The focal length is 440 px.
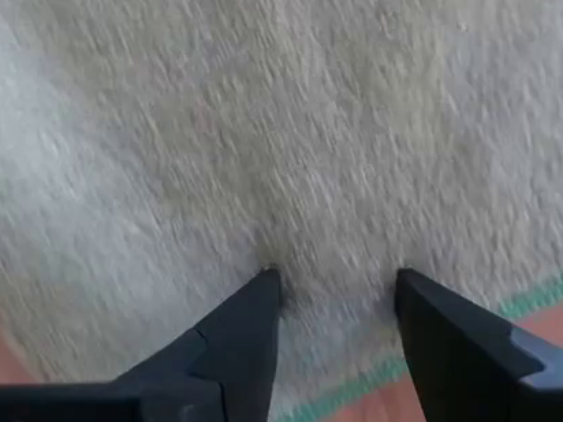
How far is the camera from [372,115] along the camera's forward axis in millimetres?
100

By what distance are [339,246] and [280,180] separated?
2.2 cm

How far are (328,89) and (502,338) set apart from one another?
0.06 metres

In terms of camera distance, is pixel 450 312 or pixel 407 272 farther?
pixel 407 272

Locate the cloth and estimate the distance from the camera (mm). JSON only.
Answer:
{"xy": [332, 104], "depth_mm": 99}

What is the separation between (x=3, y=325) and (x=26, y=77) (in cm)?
6.0

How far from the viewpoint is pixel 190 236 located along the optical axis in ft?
0.35

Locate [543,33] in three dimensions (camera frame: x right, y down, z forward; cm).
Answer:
(5.9, -4.0, 9.6)

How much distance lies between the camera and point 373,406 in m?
0.12

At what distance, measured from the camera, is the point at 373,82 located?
3.87 inches

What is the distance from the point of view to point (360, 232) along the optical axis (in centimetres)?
10.7

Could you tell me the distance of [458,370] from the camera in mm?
72

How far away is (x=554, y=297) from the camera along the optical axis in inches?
4.42

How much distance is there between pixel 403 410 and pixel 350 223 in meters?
0.06

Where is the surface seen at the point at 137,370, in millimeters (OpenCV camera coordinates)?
(-20, 22, 62)

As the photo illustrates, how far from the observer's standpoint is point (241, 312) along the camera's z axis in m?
0.08

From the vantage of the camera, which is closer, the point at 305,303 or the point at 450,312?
the point at 450,312
